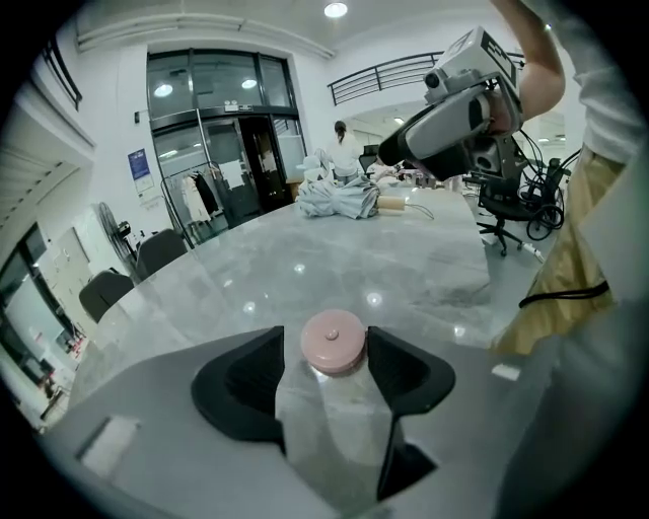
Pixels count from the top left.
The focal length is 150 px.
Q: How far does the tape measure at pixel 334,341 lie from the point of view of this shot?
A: The distance from the camera to the tape measure at pixel 334,341 is 0.09 m.
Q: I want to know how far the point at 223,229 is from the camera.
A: The camera is separated from the point at 223,229 by 2.83 m.
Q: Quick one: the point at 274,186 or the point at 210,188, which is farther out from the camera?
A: Of the point at 210,188 and the point at 274,186, the more distant from the viewpoint is the point at 274,186.
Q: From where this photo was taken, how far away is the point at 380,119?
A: From the lens, the point at 380,119 is about 3.80 m away.
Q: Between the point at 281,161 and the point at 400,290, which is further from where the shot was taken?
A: Of the point at 400,290 and the point at 281,161, the camera is farther from the point at 281,161.
